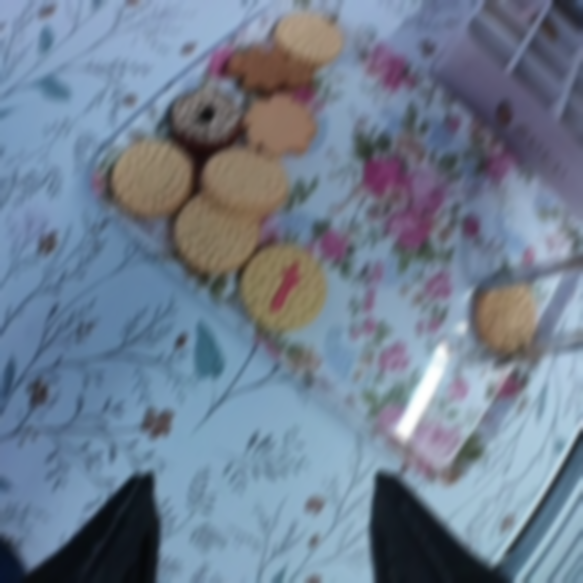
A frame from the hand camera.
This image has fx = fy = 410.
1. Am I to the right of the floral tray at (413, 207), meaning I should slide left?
No
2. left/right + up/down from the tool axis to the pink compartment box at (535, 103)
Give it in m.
Adjust 0.177 meters to the right and 0.103 meters up.
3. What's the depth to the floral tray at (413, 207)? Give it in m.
Around 0.248 meters.
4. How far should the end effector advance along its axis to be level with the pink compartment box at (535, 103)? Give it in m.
0.183 meters along the approach axis.
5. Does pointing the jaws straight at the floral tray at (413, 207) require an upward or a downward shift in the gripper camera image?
Head up to aim at the floral tray at (413, 207).
